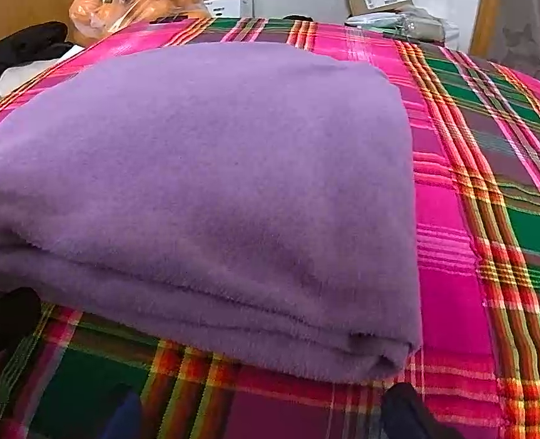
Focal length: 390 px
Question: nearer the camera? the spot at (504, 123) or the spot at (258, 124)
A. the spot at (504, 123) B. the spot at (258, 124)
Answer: B

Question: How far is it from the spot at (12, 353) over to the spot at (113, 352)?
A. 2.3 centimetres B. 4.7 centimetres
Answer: B

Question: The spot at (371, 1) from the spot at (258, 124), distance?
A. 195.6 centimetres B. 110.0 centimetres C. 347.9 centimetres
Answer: B

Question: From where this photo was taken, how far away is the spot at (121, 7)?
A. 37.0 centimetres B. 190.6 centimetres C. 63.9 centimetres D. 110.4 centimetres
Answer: C

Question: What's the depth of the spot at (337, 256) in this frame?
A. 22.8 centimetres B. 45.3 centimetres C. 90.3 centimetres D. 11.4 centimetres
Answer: D

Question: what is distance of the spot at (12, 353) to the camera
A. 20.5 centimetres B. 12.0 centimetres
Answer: B

